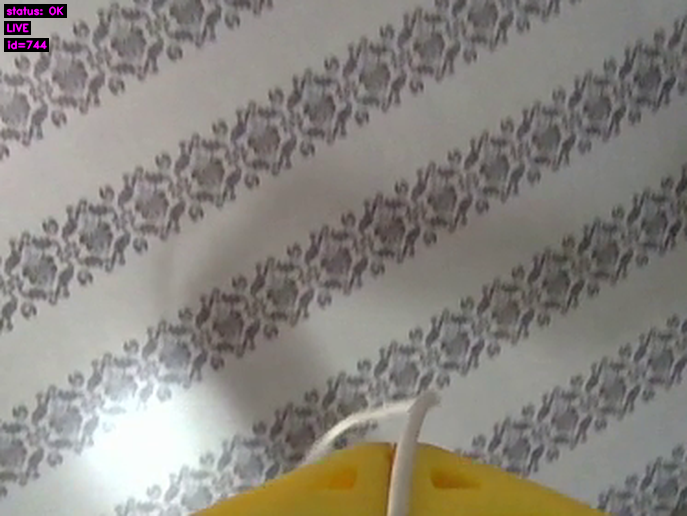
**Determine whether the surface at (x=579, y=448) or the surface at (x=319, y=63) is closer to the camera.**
surface at (x=319, y=63)

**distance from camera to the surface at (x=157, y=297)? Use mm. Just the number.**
695

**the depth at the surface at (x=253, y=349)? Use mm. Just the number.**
713

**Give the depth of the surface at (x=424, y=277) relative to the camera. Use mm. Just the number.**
715

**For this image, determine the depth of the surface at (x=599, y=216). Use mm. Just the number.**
719

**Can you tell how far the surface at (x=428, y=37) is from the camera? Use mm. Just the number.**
669

